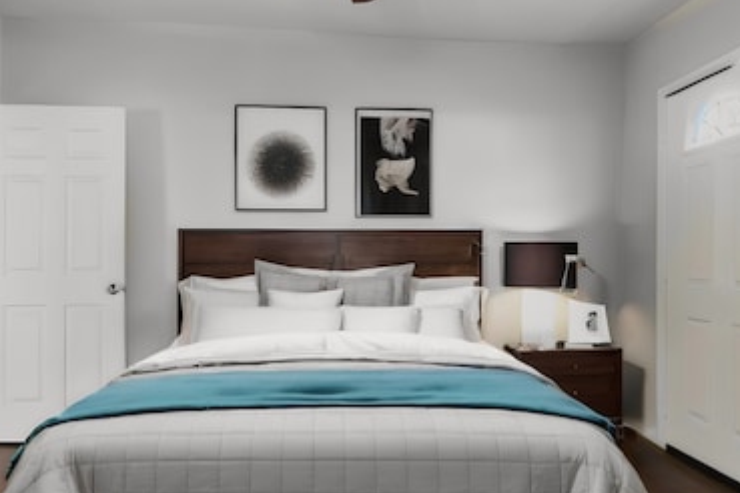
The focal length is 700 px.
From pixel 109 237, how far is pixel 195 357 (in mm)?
1459

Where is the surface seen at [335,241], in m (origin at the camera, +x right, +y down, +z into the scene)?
(-0.22, -0.03, 4.49)

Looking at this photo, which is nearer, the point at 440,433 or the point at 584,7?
the point at 440,433

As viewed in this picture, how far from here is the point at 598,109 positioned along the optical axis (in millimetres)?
4843

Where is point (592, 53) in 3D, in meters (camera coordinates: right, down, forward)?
(1.51, -1.31, 4.85)

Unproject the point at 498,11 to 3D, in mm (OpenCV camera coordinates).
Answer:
(752, -1384, 4202)

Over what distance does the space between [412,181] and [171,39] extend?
179 cm

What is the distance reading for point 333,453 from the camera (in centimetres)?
217

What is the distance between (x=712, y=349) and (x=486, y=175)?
1.77 meters

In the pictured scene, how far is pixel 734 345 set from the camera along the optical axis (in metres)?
3.54

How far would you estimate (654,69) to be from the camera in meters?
4.45

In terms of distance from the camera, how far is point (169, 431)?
7.16 feet

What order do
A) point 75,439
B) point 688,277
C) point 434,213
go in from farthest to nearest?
point 434,213, point 688,277, point 75,439

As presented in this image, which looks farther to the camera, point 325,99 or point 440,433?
point 325,99

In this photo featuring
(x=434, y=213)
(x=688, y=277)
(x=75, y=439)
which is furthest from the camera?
(x=434, y=213)

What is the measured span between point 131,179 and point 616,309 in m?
3.34

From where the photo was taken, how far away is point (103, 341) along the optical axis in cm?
414

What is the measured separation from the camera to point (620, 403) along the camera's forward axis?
4228 mm

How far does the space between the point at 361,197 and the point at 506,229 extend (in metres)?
1.00

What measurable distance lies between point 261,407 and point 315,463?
11.5 inches

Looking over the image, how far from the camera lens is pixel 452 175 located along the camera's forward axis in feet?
15.4

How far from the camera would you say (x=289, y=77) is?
15.0 feet
